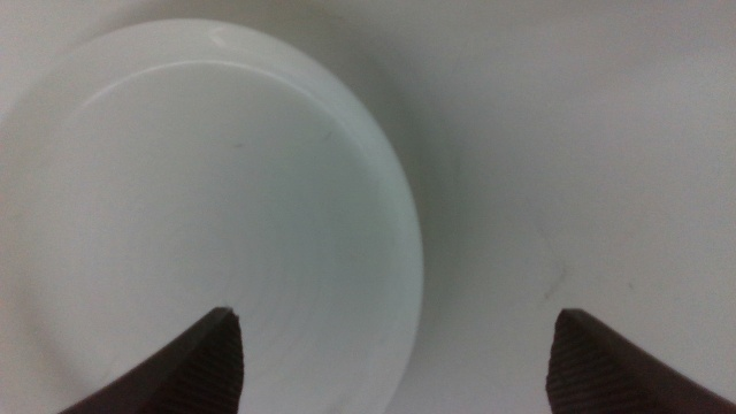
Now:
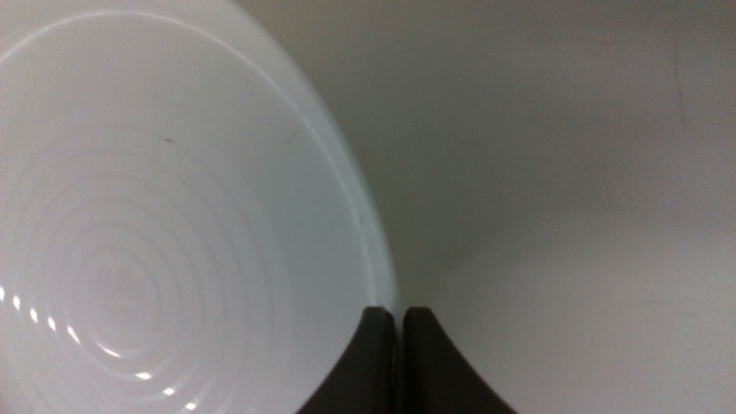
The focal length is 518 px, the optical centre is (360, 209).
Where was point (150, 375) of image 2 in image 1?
out of view
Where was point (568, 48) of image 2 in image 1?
out of view
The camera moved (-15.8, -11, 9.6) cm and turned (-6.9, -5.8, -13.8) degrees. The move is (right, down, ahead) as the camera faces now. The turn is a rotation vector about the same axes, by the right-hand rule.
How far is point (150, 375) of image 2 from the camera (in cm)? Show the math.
Same point in image 1: out of view, so can't triangulate
Depth by eye: about 13.6 cm
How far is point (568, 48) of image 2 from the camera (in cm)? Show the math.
Same point in image 1: out of view, so can't triangulate
Depth by eye: about 12.0 cm
